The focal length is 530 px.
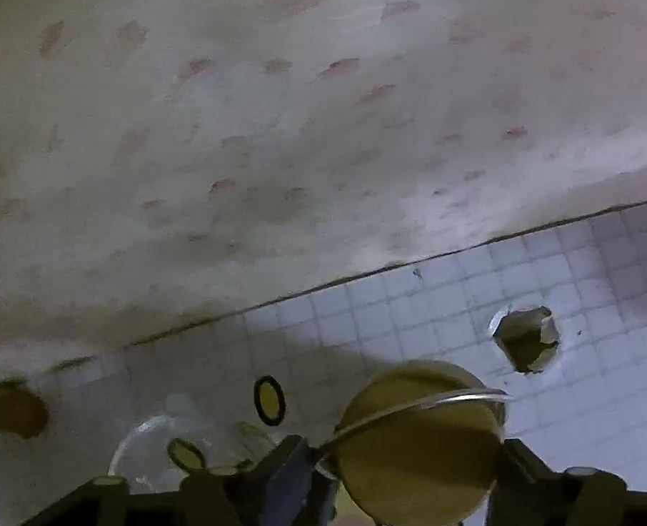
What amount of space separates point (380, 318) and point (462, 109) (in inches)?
7.64

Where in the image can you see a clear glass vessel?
(158, 449)

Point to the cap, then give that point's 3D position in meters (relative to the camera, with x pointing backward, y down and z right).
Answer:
[418,449], at (-0.137, 0.051, 0.025)

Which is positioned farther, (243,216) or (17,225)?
(243,216)

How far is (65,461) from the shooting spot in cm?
36.3

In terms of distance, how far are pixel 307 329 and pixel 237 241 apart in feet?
0.416

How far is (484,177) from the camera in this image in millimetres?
224

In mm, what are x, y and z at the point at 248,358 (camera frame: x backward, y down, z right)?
(-350, 63, -51)

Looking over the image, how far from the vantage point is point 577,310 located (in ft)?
1.012

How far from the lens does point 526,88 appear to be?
15.7 centimetres

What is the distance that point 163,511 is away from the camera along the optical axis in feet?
0.284

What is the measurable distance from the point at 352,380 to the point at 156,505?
251 millimetres

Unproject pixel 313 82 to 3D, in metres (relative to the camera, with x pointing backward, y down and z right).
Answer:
(-0.130, -0.046, -0.003)

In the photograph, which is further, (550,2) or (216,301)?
(216,301)

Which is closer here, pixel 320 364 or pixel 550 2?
pixel 550 2

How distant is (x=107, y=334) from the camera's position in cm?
32.7

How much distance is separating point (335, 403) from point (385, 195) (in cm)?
15.8

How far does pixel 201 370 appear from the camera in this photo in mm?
356

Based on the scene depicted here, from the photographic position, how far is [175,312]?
32.4 centimetres
